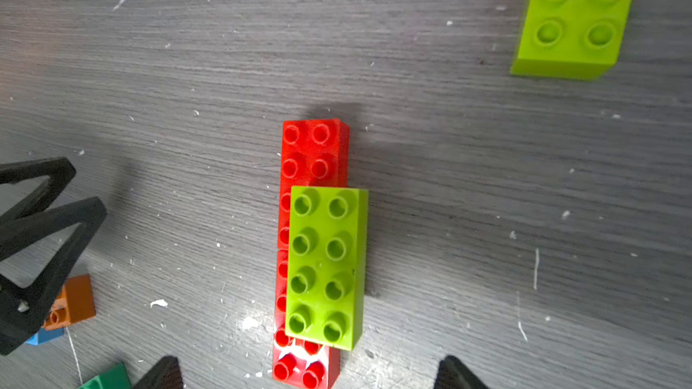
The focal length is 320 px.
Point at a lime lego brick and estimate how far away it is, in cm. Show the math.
Position in the image: (326, 285)
Edge pixels: (288, 266), (364, 269)
Size in the image = sqrt((364 - 288)**2 + (269 - 266)**2) = 76 px
Actual size ~ 3.4 cm
Distance = focal length * actual size / size in the image = 320 * 3.4 / 76 = 14.3 cm
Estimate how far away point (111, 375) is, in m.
0.230
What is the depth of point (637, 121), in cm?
12.7
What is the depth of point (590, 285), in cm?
13.2
